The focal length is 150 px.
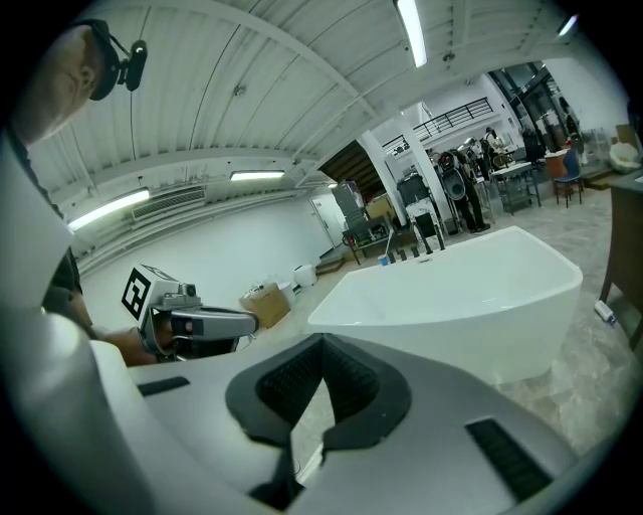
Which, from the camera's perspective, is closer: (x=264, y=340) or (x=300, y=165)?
(x=264, y=340)

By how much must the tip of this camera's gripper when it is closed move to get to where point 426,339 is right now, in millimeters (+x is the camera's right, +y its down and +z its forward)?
(440, 283, 429)

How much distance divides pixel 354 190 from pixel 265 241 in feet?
8.637

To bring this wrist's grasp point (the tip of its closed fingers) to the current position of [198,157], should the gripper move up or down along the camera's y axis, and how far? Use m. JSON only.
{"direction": "up", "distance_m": 1.421}

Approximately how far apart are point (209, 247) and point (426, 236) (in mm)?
4313

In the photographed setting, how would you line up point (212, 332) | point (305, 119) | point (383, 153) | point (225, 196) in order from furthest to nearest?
point (383, 153)
point (225, 196)
point (305, 119)
point (212, 332)

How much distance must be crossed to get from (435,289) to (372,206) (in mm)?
2539

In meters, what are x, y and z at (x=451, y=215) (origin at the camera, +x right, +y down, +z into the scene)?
(2.374, -0.839, 2.308)

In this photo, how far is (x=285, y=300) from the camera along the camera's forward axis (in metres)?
2.980

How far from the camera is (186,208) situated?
2162 millimetres

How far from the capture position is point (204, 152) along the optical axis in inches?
59.06

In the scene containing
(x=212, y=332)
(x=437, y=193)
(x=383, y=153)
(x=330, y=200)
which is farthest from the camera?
(x=330, y=200)

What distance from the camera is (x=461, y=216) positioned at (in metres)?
2.059

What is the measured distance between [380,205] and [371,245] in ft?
3.013

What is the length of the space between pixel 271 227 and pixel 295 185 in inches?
56.33

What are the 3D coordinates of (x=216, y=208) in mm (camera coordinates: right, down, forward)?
(-2293, -1100, 2745)

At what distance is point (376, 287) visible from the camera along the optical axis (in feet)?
4.291

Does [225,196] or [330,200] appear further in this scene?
[330,200]

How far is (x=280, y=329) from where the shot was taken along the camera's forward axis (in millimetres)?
2390

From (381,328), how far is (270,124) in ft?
9.259

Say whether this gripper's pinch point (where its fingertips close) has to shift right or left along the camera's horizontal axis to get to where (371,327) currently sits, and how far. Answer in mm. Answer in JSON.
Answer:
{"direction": "right", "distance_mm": 228}

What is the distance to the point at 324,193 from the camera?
17.906 feet

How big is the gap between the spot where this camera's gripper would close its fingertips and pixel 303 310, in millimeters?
2780

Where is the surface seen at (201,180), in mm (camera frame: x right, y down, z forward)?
(-2139, -1390, 2040)

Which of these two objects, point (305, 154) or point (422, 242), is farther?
point (305, 154)

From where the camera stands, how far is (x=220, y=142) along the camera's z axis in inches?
62.42

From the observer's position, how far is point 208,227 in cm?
285.9
